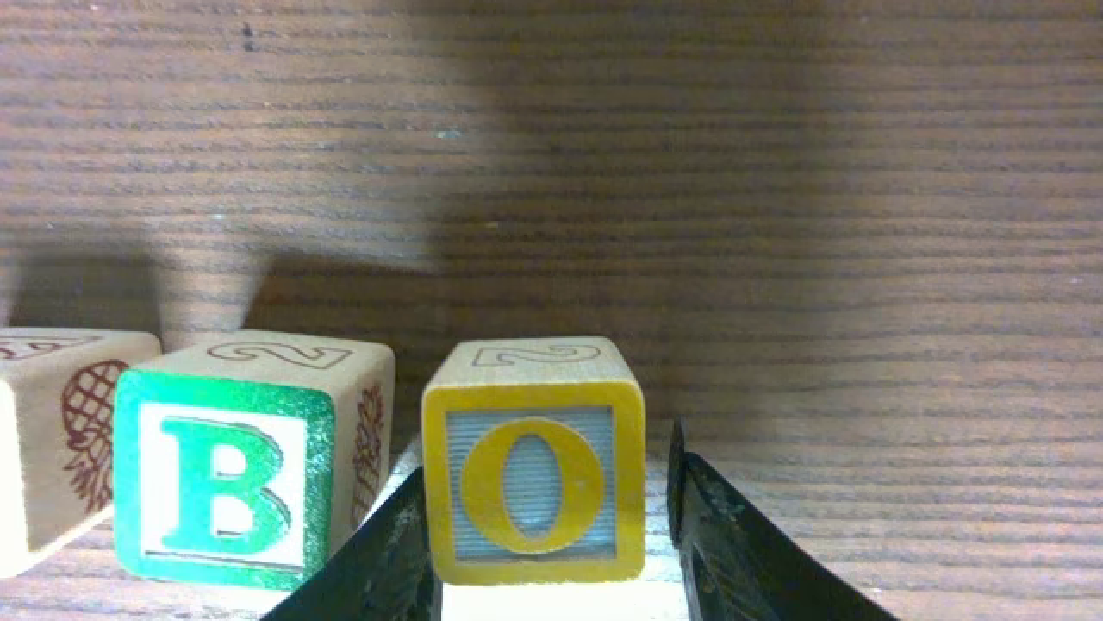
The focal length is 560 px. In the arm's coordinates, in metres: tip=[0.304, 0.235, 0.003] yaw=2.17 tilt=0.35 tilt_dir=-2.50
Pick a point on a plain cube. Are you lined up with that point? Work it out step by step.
Plain cube: at (62, 364)
Where the gripper would land: (544, 513)
Gap right in the picture ≈ -0.073 m
Gap up in the picture ≈ 0.027 m
Picture right, in the arm's axes = (cos(yaw), sin(yaw)) = (cos(2.17), sin(2.17)) = (-0.564, 0.826)
Picture up, in the arm's axes = (-sin(yaw), cos(yaw)) = (-0.826, -0.564)
Move = gap right × picture right + gap up × picture up = -0.073 × (-0.564, 0.826) + 0.027 × (-0.826, -0.564) = (0.019, -0.076) m
Goal = tip + move = (0.304, 0.235) + (0.019, -0.076) = (0.323, 0.159) m
Distance to move = √(0.019² + (-0.076)²) = 0.078 m
Lined up (within 0.02 m)? 0.078 ≥ 0.02, so no
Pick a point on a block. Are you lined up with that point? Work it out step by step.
Block: at (529, 399)
Where the gripper would land: (544, 513)
Gap right in the picture ≈ -0.002 m
Gap up in the picture ≈ 0.024 m
Picture right, in the arm's axes = (cos(yaw), sin(yaw)) = (cos(2.17), sin(2.17)) = (-0.564, 0.826)
Picture up, in the arm's axes = (-sin(yaw), cos(yaw)) = (-0.826, -0.564)
Move = gap right × picture right + gap up × picture up = -0.002 × (-0.564, 0.826) + 0.024 × (-0.826, -0.564) = (-0.019, -0.015) m
Goal = tip + move = (0.304, 0.235) + (-0.019, -0.015) = (0.285, 0.220) m
Distance to move = √((-0.019)² + (-0.015)²) = 0.024 m
Lined up (within 0.02 m)? 0.024 ≥ 0.02, so no
